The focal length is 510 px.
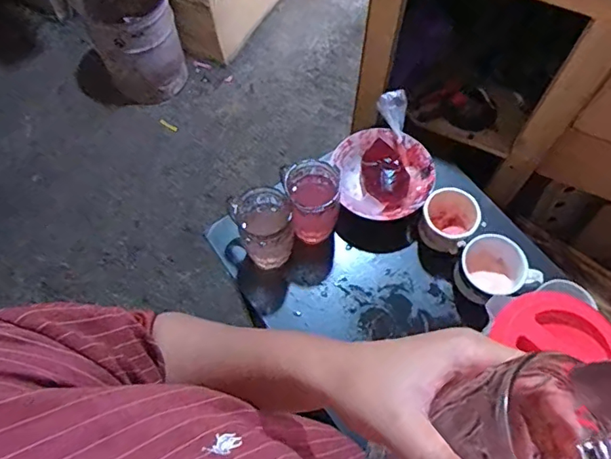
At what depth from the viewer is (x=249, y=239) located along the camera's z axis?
25.97 inches

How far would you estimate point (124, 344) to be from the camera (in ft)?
1.139

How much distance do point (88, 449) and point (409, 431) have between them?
146 mm

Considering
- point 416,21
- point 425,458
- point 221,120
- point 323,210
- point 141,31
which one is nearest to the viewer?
point 425,458

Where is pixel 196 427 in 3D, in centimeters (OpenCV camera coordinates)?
(-6.0, 10.8, 27.8)

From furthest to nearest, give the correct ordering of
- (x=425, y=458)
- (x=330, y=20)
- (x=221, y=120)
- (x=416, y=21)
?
1. (x=330, y=20)
2. (x=221, y=120)
3. (x=416, y=21)
4. (x=425, y=458)

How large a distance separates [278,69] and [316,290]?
1.447 m

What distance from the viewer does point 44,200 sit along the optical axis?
197.8cm

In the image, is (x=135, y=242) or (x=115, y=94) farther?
(x=115, y=94)

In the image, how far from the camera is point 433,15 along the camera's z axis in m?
0.843

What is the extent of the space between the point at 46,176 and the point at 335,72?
46.05 inches

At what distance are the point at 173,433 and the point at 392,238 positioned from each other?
0.553 metres

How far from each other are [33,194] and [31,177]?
70 mm

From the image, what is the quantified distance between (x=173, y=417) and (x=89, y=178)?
193.3 centimetres

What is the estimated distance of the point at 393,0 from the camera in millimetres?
724

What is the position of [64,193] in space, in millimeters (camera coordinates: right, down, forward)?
(-927, -140, 1947)

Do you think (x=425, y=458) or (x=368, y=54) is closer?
(x=425, y=458)

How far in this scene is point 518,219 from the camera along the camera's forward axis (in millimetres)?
974

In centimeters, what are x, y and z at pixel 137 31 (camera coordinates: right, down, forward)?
(-54.6, -64.4, 164.9)

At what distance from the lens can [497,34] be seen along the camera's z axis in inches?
33.28

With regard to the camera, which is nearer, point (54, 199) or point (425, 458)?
point (425, 458)

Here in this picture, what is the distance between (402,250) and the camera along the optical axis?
0.768 m

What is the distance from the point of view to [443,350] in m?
0.261
